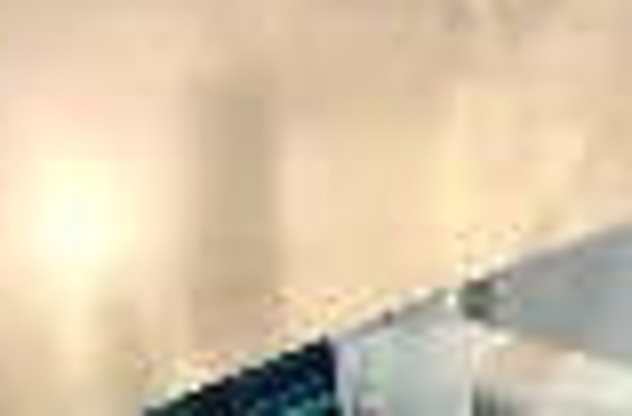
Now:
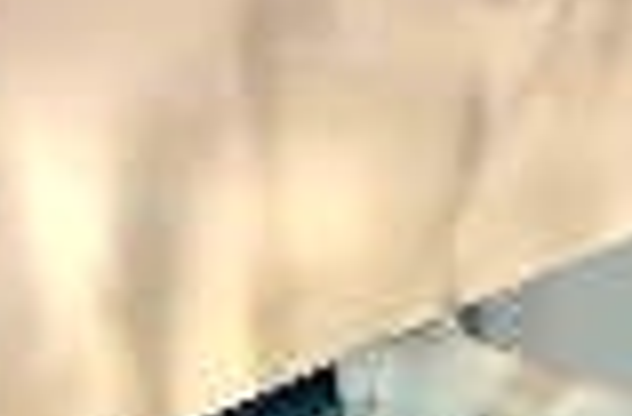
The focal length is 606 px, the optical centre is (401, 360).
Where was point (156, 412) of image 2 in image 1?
[153, 381]
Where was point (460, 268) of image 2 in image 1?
[457, 251]
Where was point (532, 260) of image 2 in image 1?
[529, 242]
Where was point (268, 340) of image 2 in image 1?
[261, 317]
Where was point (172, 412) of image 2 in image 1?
[169, 380]
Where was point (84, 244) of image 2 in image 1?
[78, 217]
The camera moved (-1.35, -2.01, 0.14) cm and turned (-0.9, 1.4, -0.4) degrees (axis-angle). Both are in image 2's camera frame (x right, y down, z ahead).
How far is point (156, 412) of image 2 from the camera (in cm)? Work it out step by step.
In image 1: (153, 381)
Lens distortion: too large to triangulate
Estimated depth ~ 32.6 cm
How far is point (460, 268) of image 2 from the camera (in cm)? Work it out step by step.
In image 1: (457, 251)
Lens distortion: small
With the camera's turn undone = (457, 251) rotated by (0.9, -1.4, 0.4) degrees = (443, 242)
Parallax in y = 242 - 268 = -26 px
Pixels from centre = 242 - 360 = -118 px
Depth = (focal length * move down - pixels from centre * move ahead) / parallax = (606 * (-2.01) - (-118) * 0.14) / (-26) = (-1218.06 - (-16.52)) / (-26) = -1201.54 / (-26) = 46.2 cm
